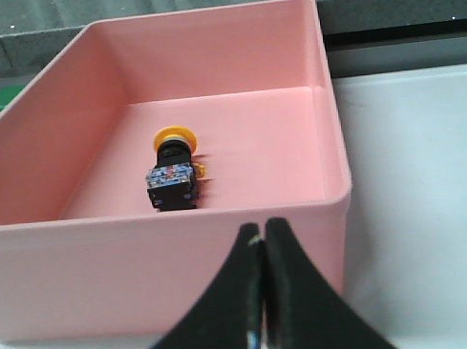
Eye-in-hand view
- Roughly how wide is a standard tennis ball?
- About 6.7 centimetres
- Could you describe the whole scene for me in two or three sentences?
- An open pink bin stands on a pale, smooth surface, and inside it is a small black object with yellow parts and a patterned face. A dark, out-of-focus gripper pokes up from the bottom edge of the view. Behind the bin there is a grey, speckled strip and a darker band.
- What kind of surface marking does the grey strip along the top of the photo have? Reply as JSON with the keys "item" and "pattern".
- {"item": "grey strip", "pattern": "speckled"}
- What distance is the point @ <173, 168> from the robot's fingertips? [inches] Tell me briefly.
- Estimated at 10.0 in.
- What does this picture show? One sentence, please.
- A pink open-topped bin sits on a pale surface with a small black and yellow object inside it, seen past a blurry dark gripper in the foreground.
